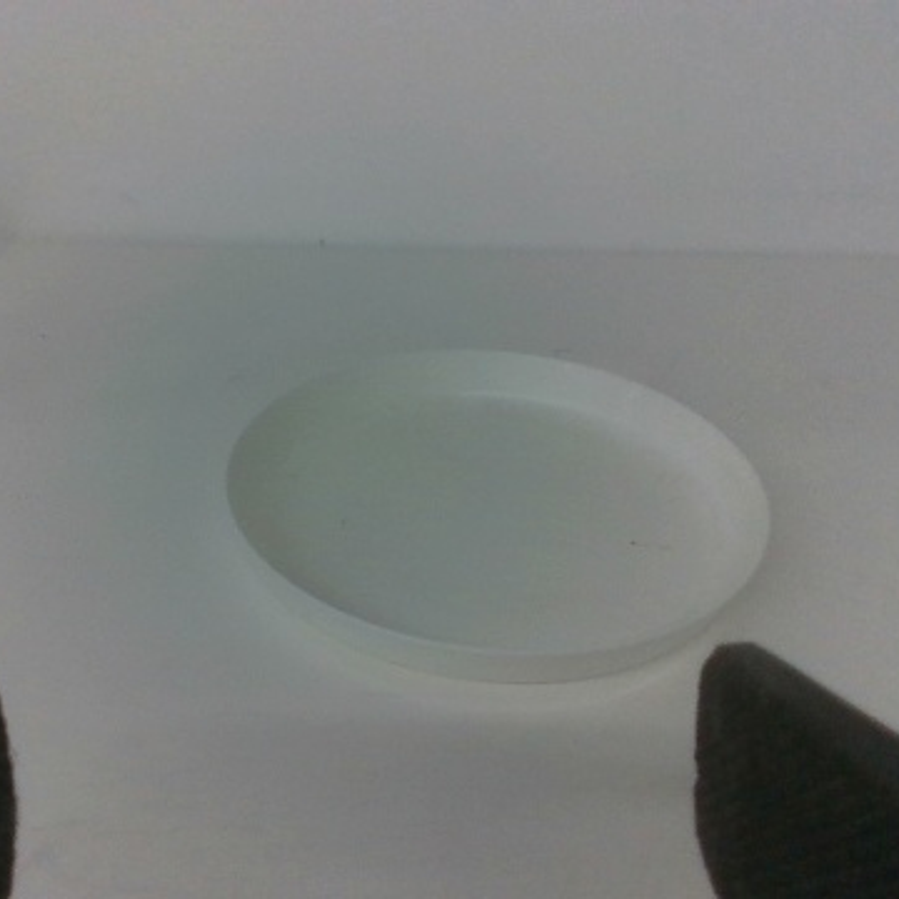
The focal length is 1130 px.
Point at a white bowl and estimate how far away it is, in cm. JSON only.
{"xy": [503, 515], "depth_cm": 40.3}
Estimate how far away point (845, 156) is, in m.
0.581
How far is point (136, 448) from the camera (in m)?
0.448
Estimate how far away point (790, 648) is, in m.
0.347
